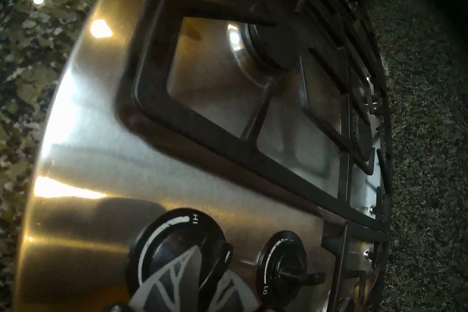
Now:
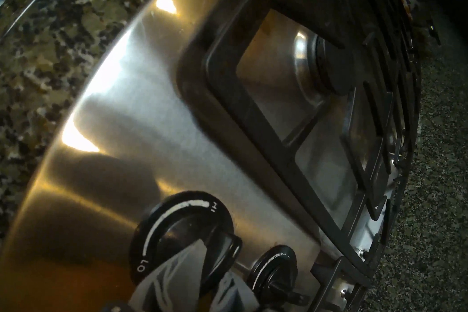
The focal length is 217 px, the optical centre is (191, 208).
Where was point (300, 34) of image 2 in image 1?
[230, 26]
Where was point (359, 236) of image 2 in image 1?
[363, 194]
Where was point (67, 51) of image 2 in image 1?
[14, 125]
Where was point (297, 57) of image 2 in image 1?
[235, 49]
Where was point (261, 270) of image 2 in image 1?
[267, 262]
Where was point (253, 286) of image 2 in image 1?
[264, 279]
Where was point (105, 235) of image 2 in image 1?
[99, 278]
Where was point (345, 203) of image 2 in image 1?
[335, 168]
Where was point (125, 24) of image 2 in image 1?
[57, 83]
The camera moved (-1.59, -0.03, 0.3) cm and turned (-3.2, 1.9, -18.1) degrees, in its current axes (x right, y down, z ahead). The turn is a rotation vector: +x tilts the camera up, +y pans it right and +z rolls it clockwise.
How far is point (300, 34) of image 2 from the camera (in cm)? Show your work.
Match in image 1: (230, 26)
Lens distortion: too large to triangulate
Depth ≈ 16.5 cm
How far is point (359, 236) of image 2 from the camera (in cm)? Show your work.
Match in image 1: (363, 194)
Lens distortion: too large to triangulate
Depth ≈ 35.2 cm
